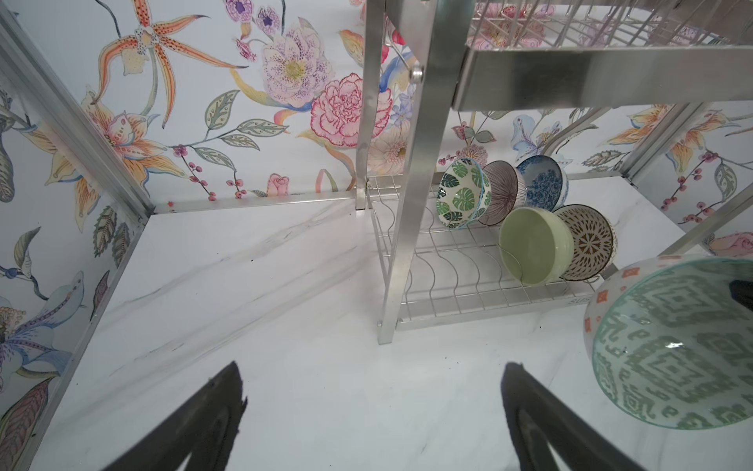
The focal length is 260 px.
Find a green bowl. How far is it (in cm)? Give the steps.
Location: (534, 234)
Edge pixels: (499, 246), (573, 246)
Size in pixels = 573 - 499 = 74 px
Physical size ≈ 11.2 cm
Depth = focal length × physical size / size in pixels = 260 × 11.2 / 74 = 39.4 cm
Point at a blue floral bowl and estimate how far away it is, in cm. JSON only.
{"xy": [545, 177], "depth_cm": 51.3}
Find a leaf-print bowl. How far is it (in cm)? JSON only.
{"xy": [464, 193], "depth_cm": 52.1}
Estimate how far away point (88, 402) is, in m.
0.332
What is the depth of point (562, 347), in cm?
40.4
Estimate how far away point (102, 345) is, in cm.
37.3
